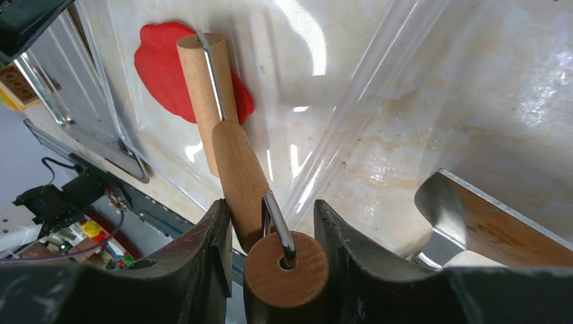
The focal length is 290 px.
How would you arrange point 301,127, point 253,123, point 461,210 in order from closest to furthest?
point 461,210 < point 301,127 < point 253,123

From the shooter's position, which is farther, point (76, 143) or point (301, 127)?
point (76, 143)

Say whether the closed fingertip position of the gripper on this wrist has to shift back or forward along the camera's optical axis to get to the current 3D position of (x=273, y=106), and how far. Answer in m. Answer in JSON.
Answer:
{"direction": "forward", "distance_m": 0.056}

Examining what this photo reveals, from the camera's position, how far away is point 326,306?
8.8 centimetres

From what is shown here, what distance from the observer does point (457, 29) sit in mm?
118

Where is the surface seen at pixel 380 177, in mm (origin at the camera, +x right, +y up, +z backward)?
(61, -9, -191)

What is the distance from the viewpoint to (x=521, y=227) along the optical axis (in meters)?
0.122

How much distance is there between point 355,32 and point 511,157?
0.096 m

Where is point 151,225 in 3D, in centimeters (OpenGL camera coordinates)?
(-29.2, -13.3, -62.6)

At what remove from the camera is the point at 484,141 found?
0.140m

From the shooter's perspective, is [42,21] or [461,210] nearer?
[461,210]

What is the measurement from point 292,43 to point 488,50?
0.095 meters

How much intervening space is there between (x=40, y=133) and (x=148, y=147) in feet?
1.770

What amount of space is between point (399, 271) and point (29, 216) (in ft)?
2.115

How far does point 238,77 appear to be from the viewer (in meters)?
0.206

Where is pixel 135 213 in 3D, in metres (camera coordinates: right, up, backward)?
(-0.335, -0.110, -0.643)

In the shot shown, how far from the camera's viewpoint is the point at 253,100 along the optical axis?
0.213m

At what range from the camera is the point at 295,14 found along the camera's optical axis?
0.503 ft

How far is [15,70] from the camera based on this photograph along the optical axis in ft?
1.616

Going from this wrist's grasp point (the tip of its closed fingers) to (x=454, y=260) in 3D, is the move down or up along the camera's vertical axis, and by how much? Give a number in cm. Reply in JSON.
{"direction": "down", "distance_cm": 4.5}

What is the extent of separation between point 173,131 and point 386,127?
23.1 centimetres

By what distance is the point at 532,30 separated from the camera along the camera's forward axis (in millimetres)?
106

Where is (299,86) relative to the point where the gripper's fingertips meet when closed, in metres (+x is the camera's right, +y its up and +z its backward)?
(0.012, 0.069, -0.033)

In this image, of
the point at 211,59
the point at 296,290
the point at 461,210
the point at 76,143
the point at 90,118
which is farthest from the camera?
the point at 76,143

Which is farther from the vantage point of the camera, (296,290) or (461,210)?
(461,210)

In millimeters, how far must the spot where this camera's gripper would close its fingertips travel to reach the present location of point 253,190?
18
